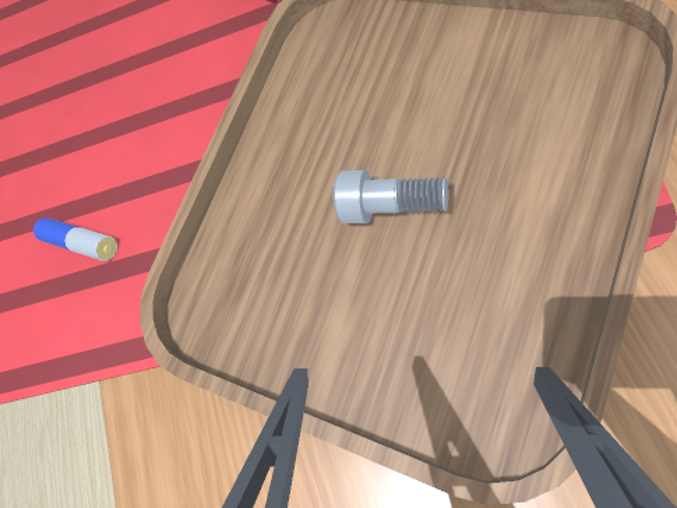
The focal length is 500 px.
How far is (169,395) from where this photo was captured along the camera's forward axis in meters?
0.254

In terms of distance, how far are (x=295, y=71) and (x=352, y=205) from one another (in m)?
0.110

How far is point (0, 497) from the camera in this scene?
137.3 centimetres

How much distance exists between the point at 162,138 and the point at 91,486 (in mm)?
1300

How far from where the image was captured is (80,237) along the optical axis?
28.7 cm

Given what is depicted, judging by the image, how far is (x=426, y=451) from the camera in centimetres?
20.3

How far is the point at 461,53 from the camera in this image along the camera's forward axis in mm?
264

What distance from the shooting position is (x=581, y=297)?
0.204 m

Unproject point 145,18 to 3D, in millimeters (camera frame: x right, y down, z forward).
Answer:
(-130, -158, 356)

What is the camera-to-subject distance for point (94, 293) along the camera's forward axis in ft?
0.950

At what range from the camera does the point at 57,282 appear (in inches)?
11.84

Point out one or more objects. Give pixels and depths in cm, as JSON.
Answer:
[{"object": "tray", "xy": [427, 285], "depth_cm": 22.7}, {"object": "battery", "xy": [76, 239], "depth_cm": 28.8}, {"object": "bolt", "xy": [385, 196], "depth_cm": 22.7}]

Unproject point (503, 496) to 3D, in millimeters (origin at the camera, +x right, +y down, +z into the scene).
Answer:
(60, 89, 178)
